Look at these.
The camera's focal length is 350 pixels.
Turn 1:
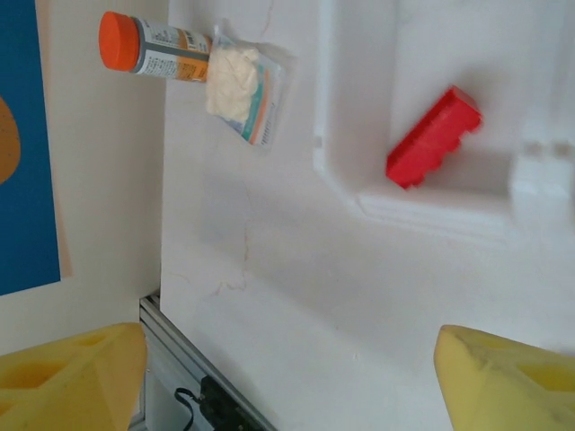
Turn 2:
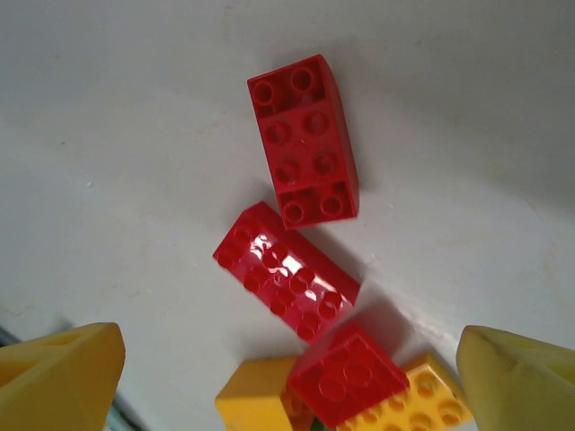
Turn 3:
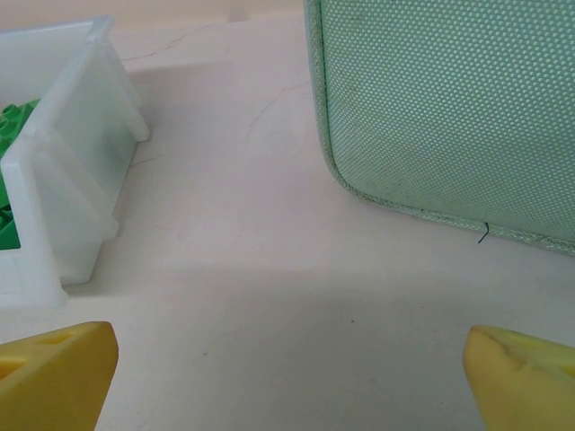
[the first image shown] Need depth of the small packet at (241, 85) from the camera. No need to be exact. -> Roughly 36 centimetres.
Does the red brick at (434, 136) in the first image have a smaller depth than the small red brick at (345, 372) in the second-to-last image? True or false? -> False.
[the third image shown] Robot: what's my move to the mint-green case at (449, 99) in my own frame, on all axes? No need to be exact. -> 6 centimetres right; 5 centimetres up; 7 centimetres forward.
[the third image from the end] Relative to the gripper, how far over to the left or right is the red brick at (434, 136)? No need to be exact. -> 9 centimetres right.
